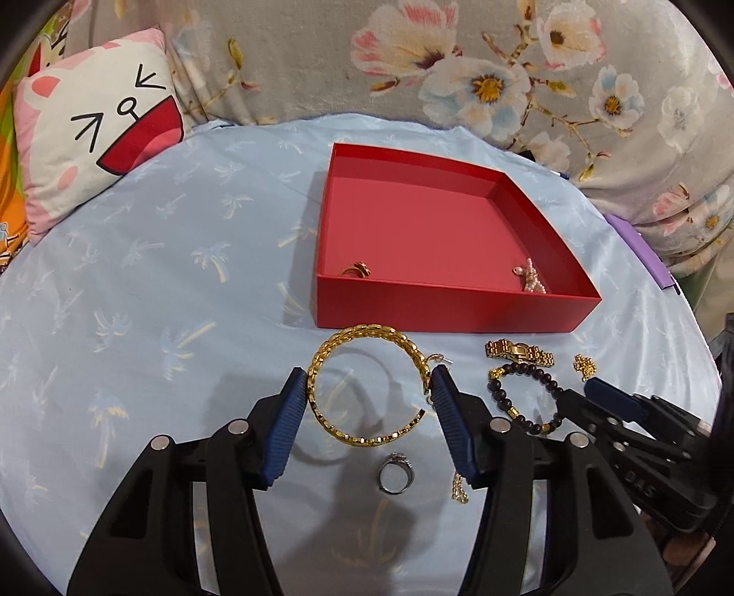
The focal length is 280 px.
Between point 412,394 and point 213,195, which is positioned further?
point 213,195

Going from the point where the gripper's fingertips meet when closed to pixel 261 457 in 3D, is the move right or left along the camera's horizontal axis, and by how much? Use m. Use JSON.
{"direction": "left", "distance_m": 0.028}

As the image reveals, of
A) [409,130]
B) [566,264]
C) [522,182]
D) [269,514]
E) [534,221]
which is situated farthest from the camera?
[409,130]

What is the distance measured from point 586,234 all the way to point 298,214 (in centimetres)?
48.3

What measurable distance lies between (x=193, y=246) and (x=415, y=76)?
0.47m

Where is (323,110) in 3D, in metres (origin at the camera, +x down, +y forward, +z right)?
(-0.368, 0.464, -0.087)

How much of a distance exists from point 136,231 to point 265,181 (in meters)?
0.17

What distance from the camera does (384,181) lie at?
34.9 centimetres

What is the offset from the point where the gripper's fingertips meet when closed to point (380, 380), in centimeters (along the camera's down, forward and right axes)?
(1.7, 4.0, 0.8)

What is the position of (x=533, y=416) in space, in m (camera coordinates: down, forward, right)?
(0.085, 0.163, 0.118)

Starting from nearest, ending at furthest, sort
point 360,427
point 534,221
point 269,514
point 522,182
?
1. point 269,514
2. point 360,427
3. point 534,221
4. point 522,182

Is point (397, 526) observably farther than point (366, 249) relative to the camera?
No

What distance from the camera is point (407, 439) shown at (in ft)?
0.48

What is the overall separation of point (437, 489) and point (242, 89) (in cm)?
64.2

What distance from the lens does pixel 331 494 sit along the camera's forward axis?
0.12 meters

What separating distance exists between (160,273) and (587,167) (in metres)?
0.83

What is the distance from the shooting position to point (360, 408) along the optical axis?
0.16m

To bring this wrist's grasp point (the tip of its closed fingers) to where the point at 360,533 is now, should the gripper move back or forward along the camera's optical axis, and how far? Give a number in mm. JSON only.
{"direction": "back", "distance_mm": 23}

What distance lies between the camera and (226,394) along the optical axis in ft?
0.48

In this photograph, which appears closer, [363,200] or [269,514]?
[269,514]

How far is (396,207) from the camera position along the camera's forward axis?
311mm

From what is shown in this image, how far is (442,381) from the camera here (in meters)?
0.10

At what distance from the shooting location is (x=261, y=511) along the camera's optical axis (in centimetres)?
10.7

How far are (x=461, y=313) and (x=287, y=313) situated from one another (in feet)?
0.39

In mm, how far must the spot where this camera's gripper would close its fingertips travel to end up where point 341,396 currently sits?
40

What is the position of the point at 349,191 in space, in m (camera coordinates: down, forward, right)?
(-0.126, 0.319, -0.021)

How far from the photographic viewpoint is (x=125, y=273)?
0.19 metres
